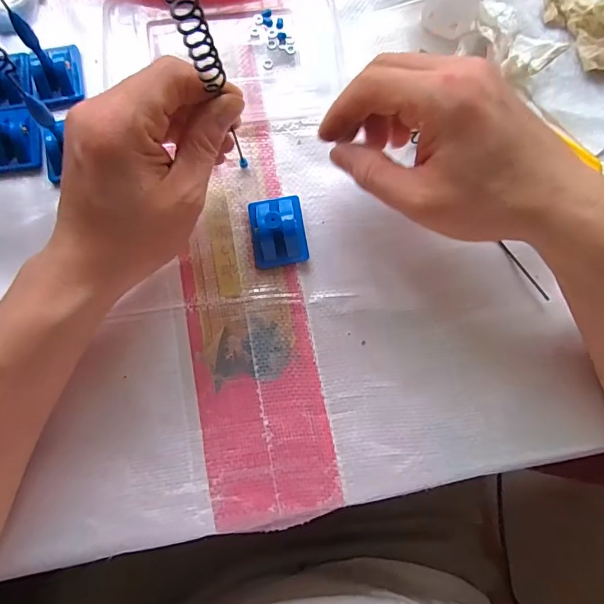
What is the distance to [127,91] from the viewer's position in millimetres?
180

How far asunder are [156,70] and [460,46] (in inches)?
9.92

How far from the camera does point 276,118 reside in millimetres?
298

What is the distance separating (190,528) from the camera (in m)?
0.26

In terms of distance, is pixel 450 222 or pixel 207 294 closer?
pixel 450 222

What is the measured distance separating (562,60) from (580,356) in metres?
0.21

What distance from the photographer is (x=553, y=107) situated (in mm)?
308

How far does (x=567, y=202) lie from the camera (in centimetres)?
20.3

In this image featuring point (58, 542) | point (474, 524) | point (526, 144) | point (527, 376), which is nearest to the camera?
point (526, 144)

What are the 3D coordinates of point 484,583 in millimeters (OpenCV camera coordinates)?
(169, 260, 461)

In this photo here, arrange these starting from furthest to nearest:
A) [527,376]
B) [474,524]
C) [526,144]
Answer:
[474,524]
[527,376]
[526,144]

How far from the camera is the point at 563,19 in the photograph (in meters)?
0.31

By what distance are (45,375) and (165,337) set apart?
0.07 metres

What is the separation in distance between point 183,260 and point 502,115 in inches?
7.73

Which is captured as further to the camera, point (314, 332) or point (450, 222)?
point (314, 332)

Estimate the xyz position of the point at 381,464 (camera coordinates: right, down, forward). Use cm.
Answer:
(4.5, 9.2, 27.1)

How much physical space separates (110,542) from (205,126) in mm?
232

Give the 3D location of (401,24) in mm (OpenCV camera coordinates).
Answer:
(75, -209, 314)

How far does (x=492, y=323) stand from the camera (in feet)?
0.94

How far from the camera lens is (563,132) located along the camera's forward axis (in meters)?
0.30

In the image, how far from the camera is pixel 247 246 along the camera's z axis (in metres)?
0.28

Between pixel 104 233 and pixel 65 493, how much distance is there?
156 mm

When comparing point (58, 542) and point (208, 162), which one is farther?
point (58, 542)
